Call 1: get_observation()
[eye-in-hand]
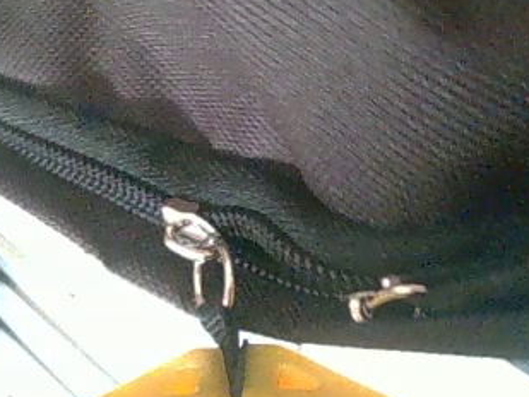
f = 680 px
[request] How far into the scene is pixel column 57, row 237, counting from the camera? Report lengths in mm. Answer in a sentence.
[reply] Seen from the camera, pixel column 57, row 237 lies at a depth of 286mm.
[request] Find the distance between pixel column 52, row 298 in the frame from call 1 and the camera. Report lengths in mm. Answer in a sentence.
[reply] Pixel column 52, row 298 in the frame from call 1 sits 302mm from the camera.
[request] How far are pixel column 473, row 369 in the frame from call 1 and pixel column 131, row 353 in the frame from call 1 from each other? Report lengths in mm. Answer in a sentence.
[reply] The real-world distance between pixel column 473, row 369 in the frame from call 1 and pixel column 131, row 353 in the frame from call 1 is approximately 143mm.
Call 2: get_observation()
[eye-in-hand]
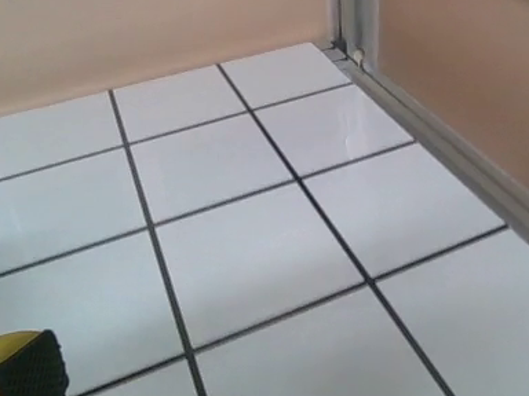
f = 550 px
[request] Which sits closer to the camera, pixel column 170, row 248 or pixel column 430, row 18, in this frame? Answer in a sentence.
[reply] Of pixel column 430, row 18 and pixel column 170, row 248, the one nearer the lens is pixel column 170, row 248.
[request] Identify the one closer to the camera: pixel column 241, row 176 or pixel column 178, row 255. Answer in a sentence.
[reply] Looking at pixel column 241, row 176 and pixel column 178, row 255, what sits nearer the lens is pixel column 178, row 255.
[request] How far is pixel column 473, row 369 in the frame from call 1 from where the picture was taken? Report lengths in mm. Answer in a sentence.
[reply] Seen from the camera, pixel column 473, row 369 in the frame from call 1 lies at a depth of 192mm.
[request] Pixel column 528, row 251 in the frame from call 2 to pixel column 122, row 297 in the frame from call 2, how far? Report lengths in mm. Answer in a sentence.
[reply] Pixel column 528, row 251 in the frame from call 2 and pixel column 122, row 297 in the frame from call 2 are 227mm apart.
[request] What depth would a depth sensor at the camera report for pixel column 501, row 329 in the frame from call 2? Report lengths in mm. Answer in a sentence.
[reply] From the lens, pixel column 501, row 329 in the frame from call 2 is about 262mm away.
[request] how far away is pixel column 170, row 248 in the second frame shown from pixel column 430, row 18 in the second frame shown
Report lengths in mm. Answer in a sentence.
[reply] The real-world distance between pixel column 430, row 18 in the second frame shown and pixel column 170, row 248 in the second frame shown is approximately 299mm.
